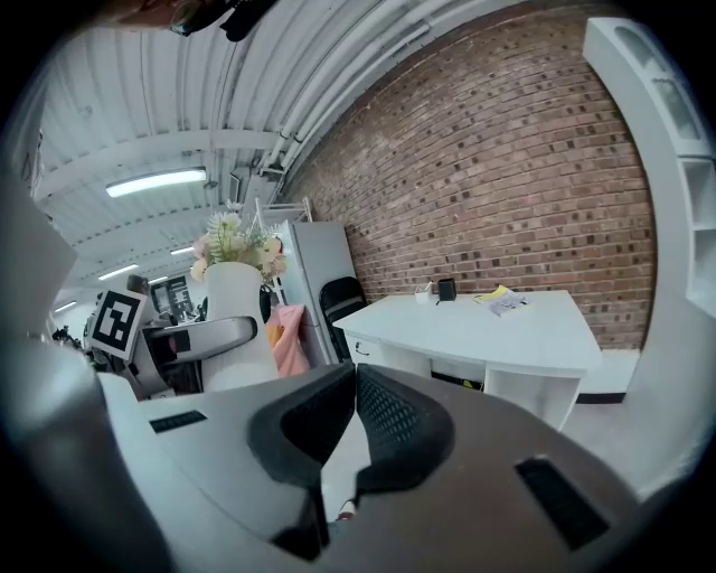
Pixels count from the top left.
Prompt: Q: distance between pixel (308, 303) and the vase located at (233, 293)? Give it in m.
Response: 1.118 m.

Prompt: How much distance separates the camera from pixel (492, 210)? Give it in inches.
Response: 28.4 in.

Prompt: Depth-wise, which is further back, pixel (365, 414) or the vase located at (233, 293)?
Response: The vase located at (233, 293).

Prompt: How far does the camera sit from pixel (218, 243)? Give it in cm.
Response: 18.3 cm.

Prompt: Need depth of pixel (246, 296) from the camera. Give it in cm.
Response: 18.3 cm.

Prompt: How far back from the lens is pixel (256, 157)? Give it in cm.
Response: 185.1 cm.

